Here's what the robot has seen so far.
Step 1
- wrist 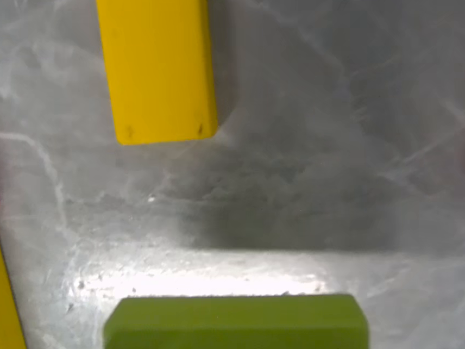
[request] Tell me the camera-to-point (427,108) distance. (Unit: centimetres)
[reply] 11.8 cm.
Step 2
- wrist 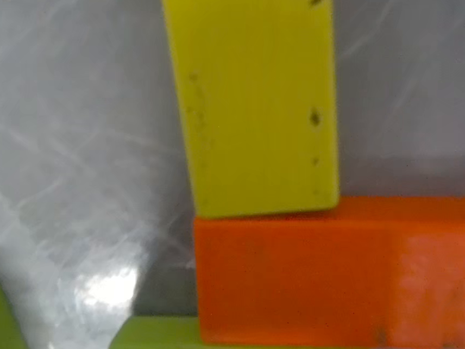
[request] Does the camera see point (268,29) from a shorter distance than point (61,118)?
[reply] Yes.
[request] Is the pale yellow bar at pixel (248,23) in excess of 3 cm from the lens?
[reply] Yes.
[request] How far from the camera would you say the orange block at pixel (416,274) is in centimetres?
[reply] 7.4 cm.
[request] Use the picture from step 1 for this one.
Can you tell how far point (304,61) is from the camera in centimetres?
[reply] 11.6 cm.
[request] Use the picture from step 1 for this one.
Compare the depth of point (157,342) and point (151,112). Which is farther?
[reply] Point (151,112).
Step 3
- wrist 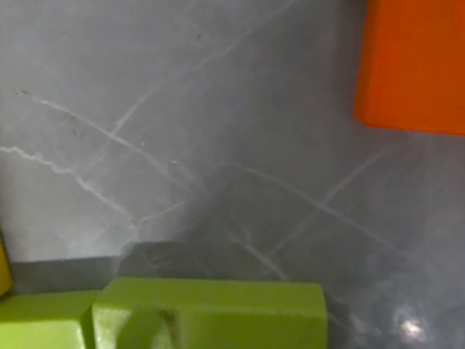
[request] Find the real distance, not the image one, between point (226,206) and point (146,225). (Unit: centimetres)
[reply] 2.4 cm.
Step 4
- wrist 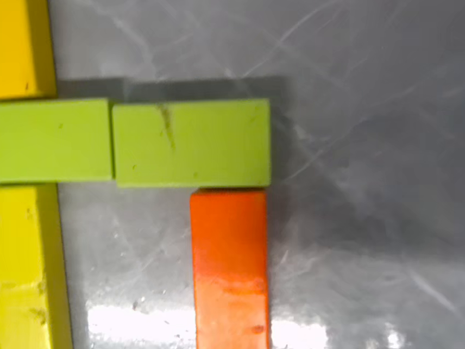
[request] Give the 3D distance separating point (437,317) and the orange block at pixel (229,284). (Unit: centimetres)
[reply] 8.3 cm.
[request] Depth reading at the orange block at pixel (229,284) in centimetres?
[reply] 14.1 cm.
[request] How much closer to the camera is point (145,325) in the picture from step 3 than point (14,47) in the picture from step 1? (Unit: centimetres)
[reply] 2.8 cm.
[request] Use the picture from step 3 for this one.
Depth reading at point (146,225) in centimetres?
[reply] 10.4 cm.
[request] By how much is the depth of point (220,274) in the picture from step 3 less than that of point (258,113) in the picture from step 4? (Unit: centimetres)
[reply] 2.9 cm.
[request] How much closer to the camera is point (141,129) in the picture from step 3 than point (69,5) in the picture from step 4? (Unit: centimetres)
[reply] 5.2 cm.
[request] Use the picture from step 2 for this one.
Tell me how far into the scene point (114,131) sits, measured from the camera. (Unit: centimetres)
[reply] 8.5 cm.
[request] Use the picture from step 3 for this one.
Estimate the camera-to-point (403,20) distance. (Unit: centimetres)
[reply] 7.8 cm.
